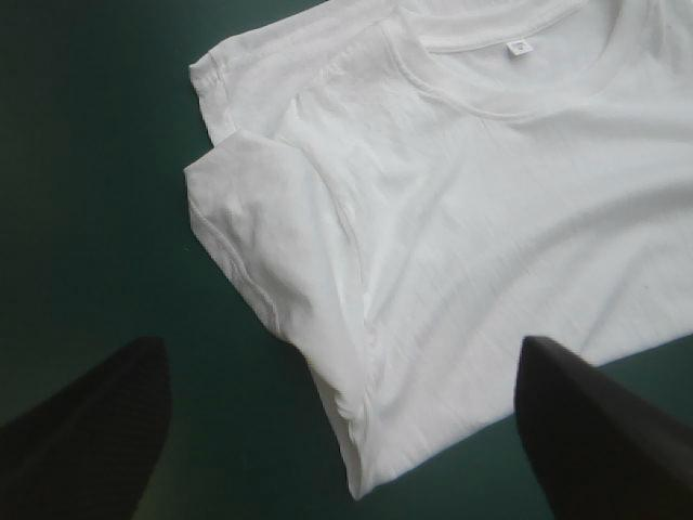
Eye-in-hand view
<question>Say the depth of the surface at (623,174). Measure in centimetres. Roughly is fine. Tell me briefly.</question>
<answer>Roughly 37 cm from the viewpoint.</answer>
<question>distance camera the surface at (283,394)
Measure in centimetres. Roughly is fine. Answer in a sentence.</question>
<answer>That's 34 cm.</answer>
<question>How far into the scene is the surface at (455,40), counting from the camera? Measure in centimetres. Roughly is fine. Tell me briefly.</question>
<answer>Estimated at 39 cm.</answer>
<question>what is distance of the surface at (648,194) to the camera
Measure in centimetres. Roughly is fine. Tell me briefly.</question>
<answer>Close to 37 cm.</answer>
